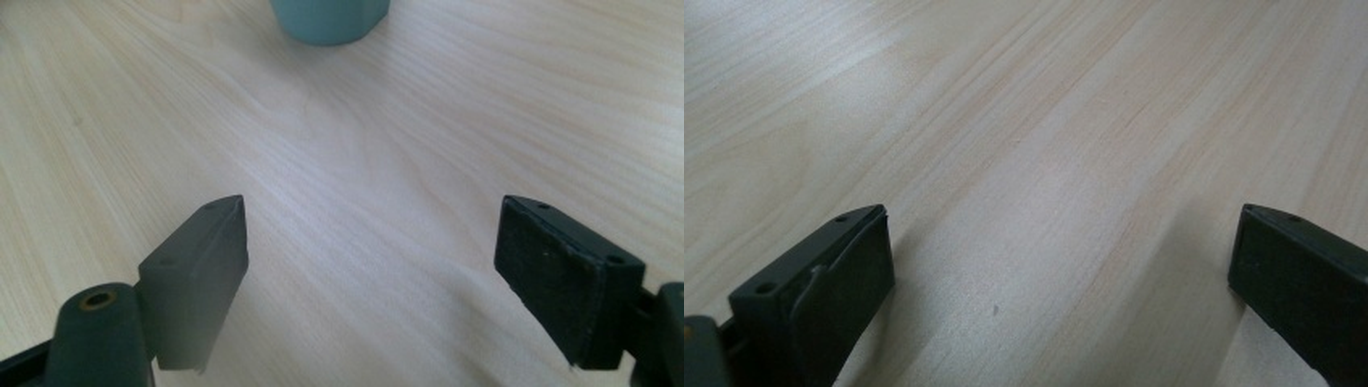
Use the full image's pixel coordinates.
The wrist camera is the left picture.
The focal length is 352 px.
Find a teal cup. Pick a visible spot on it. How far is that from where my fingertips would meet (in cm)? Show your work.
Where the fingertips would meet: pixel (368, 213), depth ≈ 11.2 cm
Teal cup: pixel (327, 18), depth ≈ 18.8 cm
Forward = object depth − fingertip depth = 18.8 − 11.2 = 7.6 cm
Right of the fingertips ≈ -1.6 cm
Down from the fingertips ≈ -10.1 cm
Straight-line distance = √(forward² + right² + down²) = √(7.6² + (-1.6)² + (-10.1)²) = 12.7 cm
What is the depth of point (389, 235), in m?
0.144
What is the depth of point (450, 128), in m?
0.167
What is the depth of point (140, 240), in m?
0.154
